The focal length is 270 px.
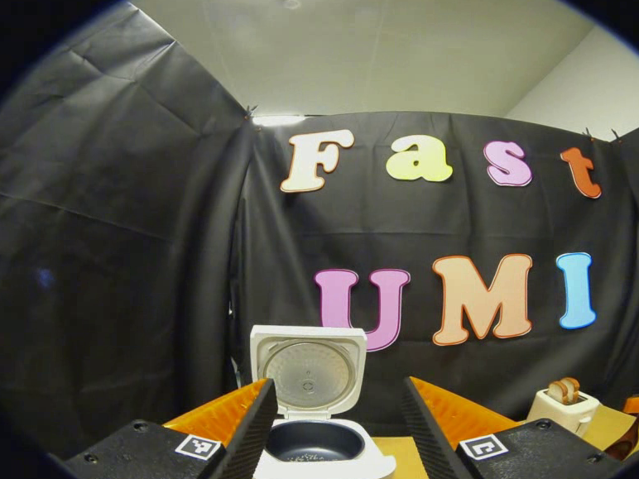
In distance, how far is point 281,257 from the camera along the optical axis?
0.874 meters

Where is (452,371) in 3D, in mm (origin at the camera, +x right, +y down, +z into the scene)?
(392, 438, 622)

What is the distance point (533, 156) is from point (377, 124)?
0.626 m

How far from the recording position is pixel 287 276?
855 mm

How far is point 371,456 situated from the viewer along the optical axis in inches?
12.02

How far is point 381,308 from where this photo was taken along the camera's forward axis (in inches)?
28.98

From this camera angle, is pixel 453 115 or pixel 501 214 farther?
pixel 453 115

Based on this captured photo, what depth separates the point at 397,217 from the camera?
0.788m

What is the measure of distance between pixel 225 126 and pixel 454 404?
1042mm

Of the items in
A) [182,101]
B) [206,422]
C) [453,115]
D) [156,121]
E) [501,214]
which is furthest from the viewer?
[453,115]

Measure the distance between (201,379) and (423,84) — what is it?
1.750m

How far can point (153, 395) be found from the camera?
420mm

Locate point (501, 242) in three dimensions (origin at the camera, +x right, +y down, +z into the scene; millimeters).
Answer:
(549, -2, 669)

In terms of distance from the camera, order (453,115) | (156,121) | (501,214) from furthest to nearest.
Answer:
(453,115) > (501,214) > (156,121)

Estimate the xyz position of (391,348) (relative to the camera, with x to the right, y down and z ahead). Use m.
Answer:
(0.210, 0.363, 0.694)

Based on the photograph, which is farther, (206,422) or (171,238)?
(171,238)

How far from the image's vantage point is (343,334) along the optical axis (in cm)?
46.9

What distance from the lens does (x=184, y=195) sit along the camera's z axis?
0.650m

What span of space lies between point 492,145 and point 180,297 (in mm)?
1151

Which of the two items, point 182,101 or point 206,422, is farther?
point 182,101

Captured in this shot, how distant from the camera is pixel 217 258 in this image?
2.547 ft

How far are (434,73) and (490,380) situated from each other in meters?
1.582

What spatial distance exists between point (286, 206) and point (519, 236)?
79.2 centimetres
